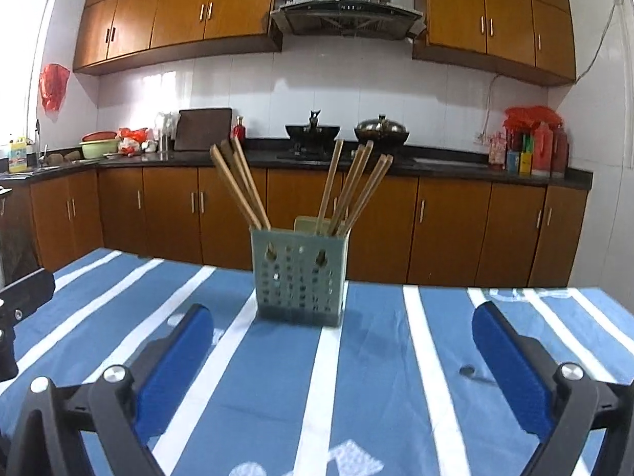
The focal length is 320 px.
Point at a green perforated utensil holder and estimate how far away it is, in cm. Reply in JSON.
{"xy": [300, 266], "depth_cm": 41.7}
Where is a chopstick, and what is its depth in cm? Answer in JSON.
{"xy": [383, 164], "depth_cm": 33.9}
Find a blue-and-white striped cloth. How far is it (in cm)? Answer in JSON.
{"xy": [351, 437], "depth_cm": 25.0}
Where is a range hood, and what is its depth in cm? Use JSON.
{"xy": [349, 6], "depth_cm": 141.7}
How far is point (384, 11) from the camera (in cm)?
142.6
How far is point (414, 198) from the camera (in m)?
1.553
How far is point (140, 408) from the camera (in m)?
0.058
